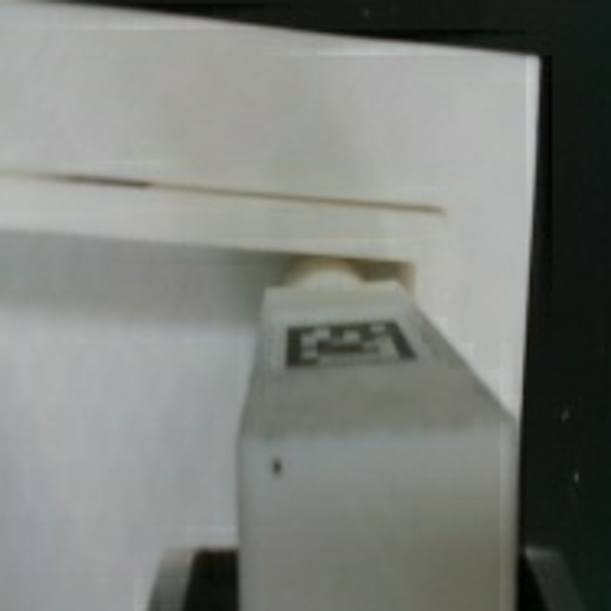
Behind pixel column 135, row 161, at a greater camera distance, sits pixel column 66, row 455, by 0.03 meters.
The photo places pixel column 83, row 145 at a depth of 0.12 meters.
Along the camera's viewing axis, pixel column 449, row 181 is 0.12 meters out.
The photo places pixel column 76, row 308 at a depth of 0.15 meters.
The range from the camera to pixel column 315, row 524 is 0.06 meters.
